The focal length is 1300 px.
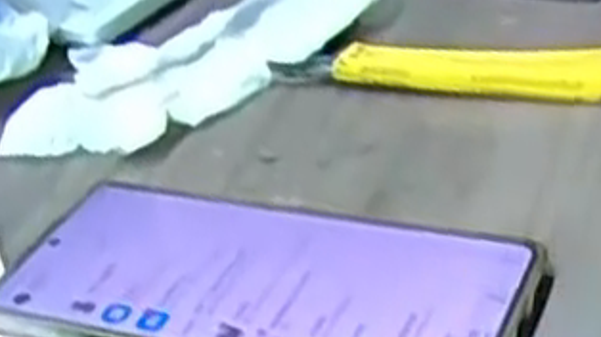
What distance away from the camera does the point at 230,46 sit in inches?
21.41

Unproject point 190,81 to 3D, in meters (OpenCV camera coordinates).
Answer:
(-0.045, -0.035, 0.527)

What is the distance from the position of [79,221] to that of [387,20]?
176mm

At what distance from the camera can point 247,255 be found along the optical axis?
1.346 feet

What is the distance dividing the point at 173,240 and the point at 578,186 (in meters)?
0.140

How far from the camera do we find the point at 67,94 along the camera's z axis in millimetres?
523

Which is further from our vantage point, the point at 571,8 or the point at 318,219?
the point at 571,8

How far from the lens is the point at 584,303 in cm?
41.4

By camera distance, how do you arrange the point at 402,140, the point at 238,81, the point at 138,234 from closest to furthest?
the point at 138,234 < the point at 402,140 < the point at 238,81

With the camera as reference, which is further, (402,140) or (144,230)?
(402,140)

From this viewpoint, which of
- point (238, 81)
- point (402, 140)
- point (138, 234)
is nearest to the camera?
point (138, 234)

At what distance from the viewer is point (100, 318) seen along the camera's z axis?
39.8 centimetres

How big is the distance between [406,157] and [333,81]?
0.060m

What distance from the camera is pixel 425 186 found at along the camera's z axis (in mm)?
450

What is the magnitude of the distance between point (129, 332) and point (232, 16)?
19.9 cm

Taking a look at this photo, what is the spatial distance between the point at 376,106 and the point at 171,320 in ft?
0.482

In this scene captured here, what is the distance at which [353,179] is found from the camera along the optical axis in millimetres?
457

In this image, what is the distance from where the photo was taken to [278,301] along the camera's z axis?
1.278 feet

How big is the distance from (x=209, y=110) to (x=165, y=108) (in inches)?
0.87

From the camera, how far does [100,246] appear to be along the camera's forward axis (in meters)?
0.425

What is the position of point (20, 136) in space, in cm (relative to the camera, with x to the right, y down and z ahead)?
(-11.0, -1.2, 50.8)

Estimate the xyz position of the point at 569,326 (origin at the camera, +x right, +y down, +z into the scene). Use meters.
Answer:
(0.086, 0.050, 0.419)
